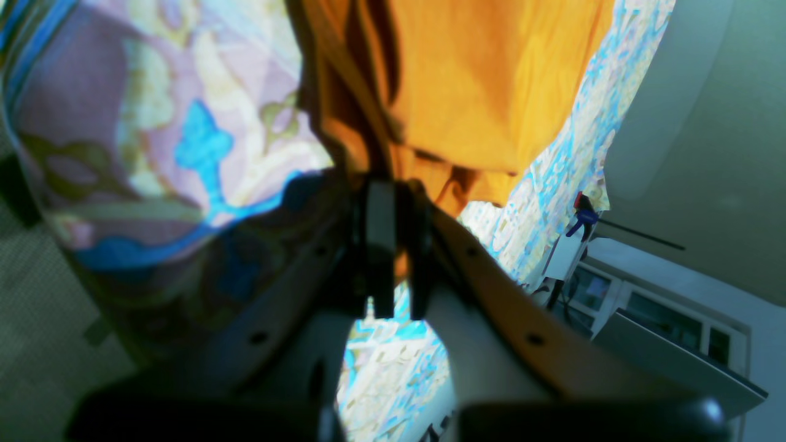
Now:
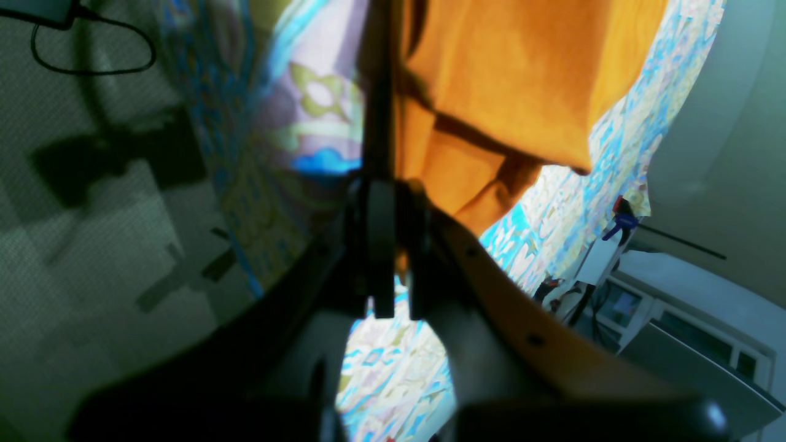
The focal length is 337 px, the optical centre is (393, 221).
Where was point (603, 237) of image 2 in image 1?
[566, 233]
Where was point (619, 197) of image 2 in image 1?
[579, 194]
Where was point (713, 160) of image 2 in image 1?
[665, 152]
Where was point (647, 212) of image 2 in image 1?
[606, 206]
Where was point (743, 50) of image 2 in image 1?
[688, 42]
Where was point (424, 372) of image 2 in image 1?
[372, 417]
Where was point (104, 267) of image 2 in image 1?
[40, 304]
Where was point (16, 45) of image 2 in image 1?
out of view
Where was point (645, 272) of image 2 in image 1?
[613, 256]
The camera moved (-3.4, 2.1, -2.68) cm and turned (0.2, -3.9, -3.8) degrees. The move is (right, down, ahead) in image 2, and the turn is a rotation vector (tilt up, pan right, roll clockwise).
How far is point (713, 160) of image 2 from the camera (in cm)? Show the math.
Same point in image 1: (665, 152)
Lens distortion: small
With the camera's turn undone = (665, 152) rotated by (-0.2, 3.9, 3.8) degrees = (709, 169)
Disparity in y = 169 - 160 = 9 px, too small to triangulate
Depth by eye: about 62.5 cm
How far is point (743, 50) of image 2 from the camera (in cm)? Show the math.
Same point in image 1: (688, 42)
Lens distortion: too large to triangulate
Depth by eye: about 54.8 cm
